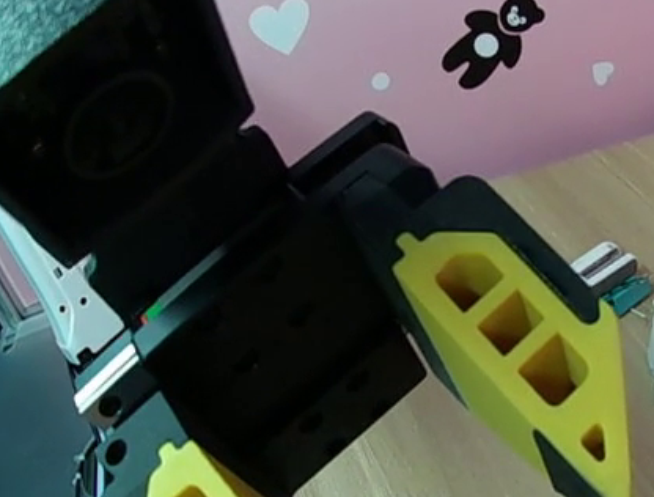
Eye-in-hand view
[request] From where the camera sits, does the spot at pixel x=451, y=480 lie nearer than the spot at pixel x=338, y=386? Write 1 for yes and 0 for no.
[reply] 0
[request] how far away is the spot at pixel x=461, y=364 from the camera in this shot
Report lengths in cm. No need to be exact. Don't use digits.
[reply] twelve centimetres
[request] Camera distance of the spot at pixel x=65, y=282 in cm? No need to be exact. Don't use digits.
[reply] forty-six centimetres
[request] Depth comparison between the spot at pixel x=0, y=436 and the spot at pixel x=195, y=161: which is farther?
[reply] the spot at pixel x=0, y=436
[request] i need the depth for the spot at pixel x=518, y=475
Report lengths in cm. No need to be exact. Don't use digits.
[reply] forty-seven centimetres
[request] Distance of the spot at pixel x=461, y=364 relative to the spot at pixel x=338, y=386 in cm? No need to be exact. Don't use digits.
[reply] five centimetres
